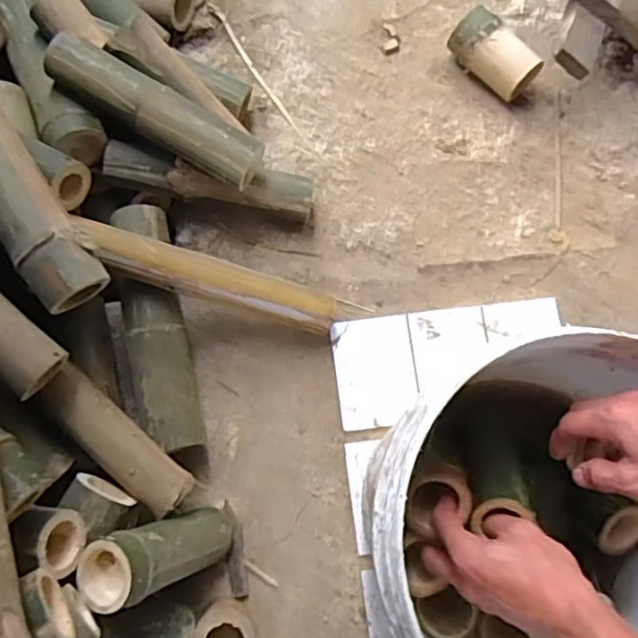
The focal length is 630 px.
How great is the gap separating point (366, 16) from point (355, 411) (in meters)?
0.61

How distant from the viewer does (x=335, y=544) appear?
76.2 centimetres

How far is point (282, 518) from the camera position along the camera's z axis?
761 millimetres

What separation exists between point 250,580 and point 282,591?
0.04m

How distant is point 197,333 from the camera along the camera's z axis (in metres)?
0.81

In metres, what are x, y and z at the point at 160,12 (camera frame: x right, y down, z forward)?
(-0.238, -0.460, 0.938)

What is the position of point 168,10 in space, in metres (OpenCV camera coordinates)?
(-0.225, -0.462, 0.937)

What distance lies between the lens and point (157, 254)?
2.339ft

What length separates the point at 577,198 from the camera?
0.88m

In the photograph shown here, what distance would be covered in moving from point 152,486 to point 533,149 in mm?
681

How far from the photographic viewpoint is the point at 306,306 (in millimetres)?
767

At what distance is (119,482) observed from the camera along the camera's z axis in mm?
666

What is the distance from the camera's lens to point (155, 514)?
66.3cm

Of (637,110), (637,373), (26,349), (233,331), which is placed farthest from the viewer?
(637,110)

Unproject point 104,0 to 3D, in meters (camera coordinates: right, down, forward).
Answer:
(-0.312, -0.463, 0.909)

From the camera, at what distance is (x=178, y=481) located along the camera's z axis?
673 millimetres

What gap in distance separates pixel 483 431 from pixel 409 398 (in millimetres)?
150

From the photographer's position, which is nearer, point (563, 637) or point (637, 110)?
point (563, 637)

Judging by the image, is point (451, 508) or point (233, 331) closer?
point (451, 508)

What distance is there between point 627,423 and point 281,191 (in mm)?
523

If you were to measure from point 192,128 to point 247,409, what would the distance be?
1.141 ft

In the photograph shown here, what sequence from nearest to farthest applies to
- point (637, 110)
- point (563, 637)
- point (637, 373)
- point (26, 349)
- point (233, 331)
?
point (563, 637), point (637, 373), point (26, 349), point (233, 331), point (637, 110)

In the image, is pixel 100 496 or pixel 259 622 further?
pixel 259 622
